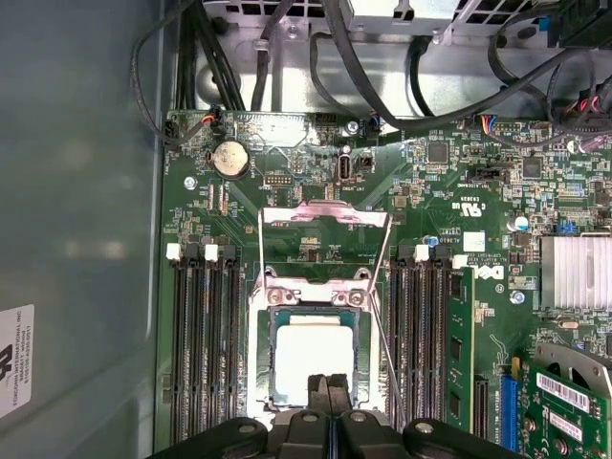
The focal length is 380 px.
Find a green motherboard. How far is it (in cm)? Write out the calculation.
Location: (279, 248)
Edges: (160, 280), (541, 287)
Size in pixels = √((541 − 160)² + (287 − 280)²) = 381 px
Actual size ≈ 22.8 cm
Distance from the camera = focal length × actual size / size in pixels = 380 × 22.8 / 381 = 22.7 cm
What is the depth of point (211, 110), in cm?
20.8
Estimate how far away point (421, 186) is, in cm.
22.8
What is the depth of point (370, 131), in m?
0.224
